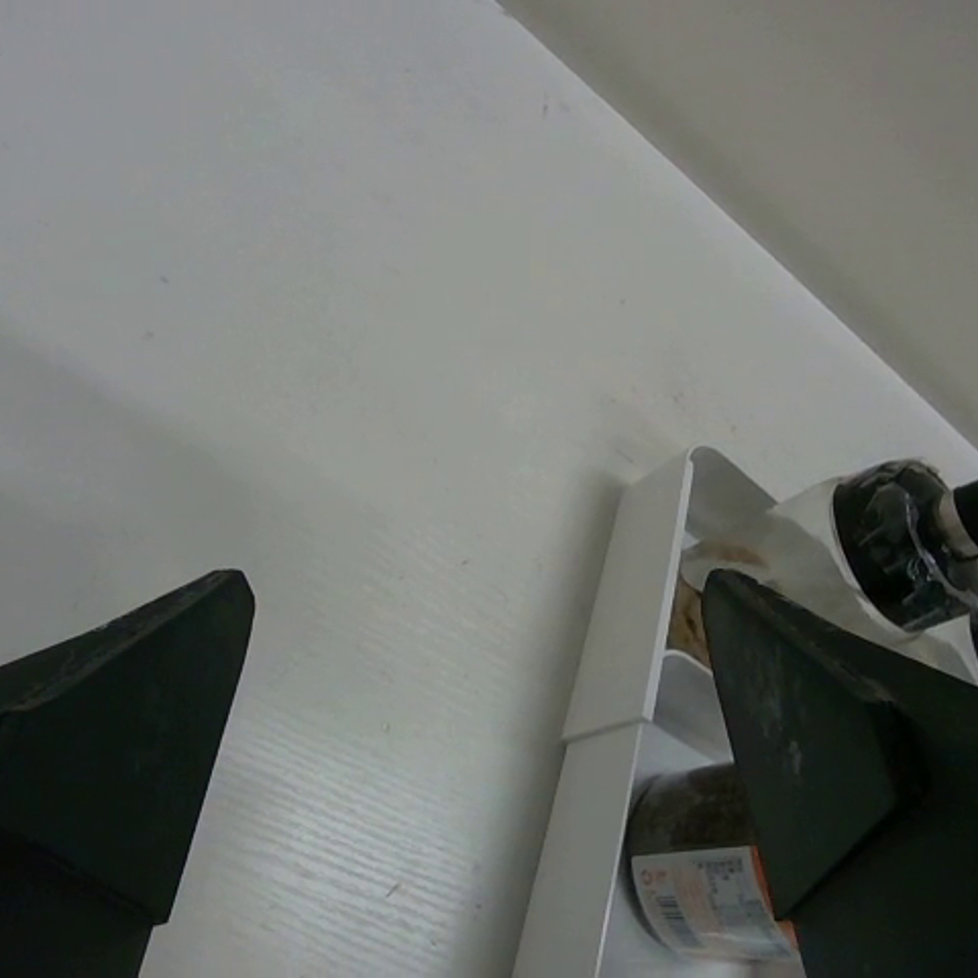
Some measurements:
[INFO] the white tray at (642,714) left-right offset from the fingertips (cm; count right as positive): 5.0
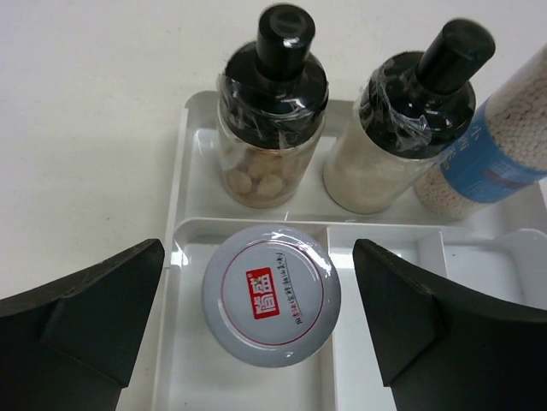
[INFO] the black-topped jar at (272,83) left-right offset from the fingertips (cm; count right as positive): 0.7
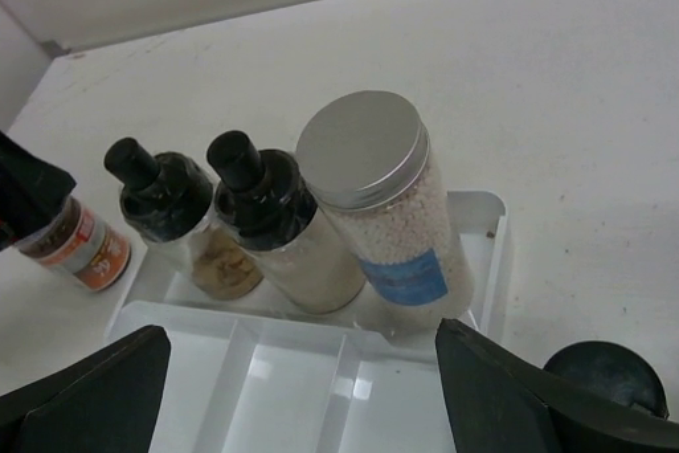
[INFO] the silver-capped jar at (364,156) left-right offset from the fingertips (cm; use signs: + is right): 2.5
